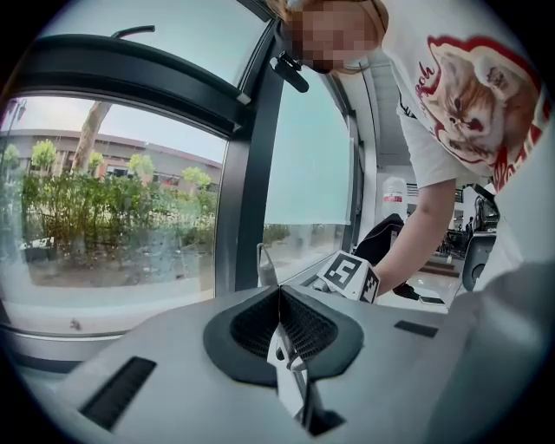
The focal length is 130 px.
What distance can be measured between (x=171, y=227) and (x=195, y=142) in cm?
22.3

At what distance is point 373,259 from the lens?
0.492 m

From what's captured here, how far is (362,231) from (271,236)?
8.311 feet

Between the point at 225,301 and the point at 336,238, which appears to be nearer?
the point at 225,301

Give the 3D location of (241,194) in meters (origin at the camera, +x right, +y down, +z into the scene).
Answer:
(-0.084, -0.057, 0.282)

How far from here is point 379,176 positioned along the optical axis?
2.216 meters

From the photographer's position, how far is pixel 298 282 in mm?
657

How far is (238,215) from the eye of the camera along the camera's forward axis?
0.936ft

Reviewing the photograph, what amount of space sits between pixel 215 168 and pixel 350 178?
178.5cm

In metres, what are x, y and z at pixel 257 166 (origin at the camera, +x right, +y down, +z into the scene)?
(-0.052, -0.132, 0.302)

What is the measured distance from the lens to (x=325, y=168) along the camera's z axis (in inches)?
33.17

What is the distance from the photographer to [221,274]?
306 mm

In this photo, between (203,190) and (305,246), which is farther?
(305,246)

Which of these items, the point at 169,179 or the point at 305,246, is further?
the point at 305,246

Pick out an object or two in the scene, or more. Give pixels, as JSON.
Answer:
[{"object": "dark-framed window", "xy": [247, 174]}]

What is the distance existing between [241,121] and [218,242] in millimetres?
315

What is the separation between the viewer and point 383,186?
7.101 feet

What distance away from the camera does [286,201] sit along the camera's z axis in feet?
1.790
